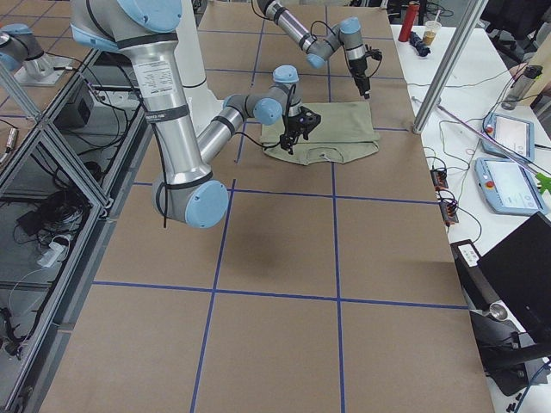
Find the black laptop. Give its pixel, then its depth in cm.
(519, 267), 86.1 cm
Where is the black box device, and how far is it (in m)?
(78, 110), 2.430 m
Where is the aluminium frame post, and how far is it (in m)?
(472, 13), 1.016 m
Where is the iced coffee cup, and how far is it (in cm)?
(431, 28), 201.9 cm
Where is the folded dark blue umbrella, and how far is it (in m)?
(415, 40), 2.025 m
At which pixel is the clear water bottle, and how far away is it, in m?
(522, 83), 1.643 m
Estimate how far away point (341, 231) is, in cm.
114.7
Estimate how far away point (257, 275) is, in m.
1.049
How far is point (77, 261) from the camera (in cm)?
189.4
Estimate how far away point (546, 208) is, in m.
1.299
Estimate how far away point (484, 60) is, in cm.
197.3
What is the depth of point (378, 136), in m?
1.390
